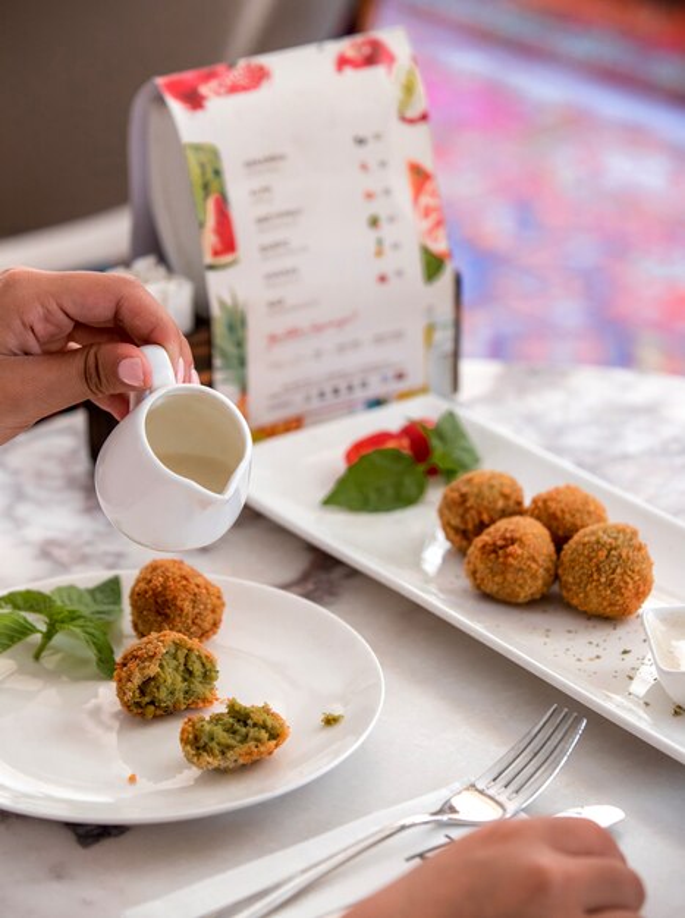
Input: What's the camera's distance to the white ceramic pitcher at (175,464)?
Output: Roughly 33.2 inches from the viewpoint.
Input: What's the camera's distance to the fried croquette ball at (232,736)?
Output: Roughly 31.5 inches from the viewpoint.
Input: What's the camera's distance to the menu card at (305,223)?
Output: Roughly 42.5 inches from the viewpoint.
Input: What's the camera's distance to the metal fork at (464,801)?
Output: Roughly 31.1 inches from the viewpoint.
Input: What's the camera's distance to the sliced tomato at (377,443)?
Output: Roughly 41.7 inches from the viewpoint.
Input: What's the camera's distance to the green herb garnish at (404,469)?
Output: Roughly 40.1 inches from the viewpoint.
